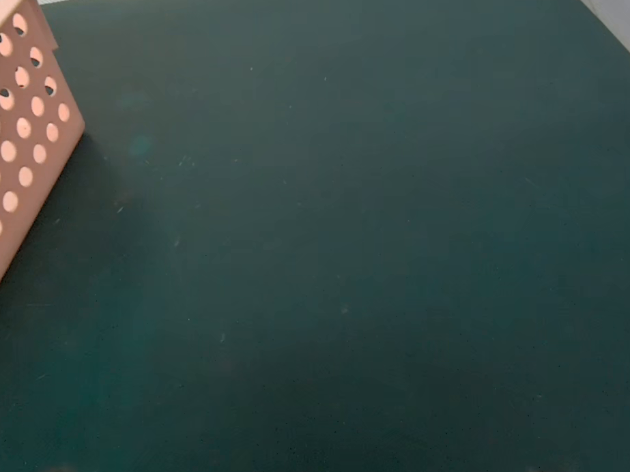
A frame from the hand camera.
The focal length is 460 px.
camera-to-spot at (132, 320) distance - 19.6 cm
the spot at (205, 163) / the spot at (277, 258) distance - 7.5 cm
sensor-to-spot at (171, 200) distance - 23.8 cm
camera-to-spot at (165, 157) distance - 25.7 cm
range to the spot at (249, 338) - 19.3 cm
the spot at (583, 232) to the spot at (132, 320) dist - 21.3 cm
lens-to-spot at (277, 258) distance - 21.7 cm
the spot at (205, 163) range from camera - 25.5 cm
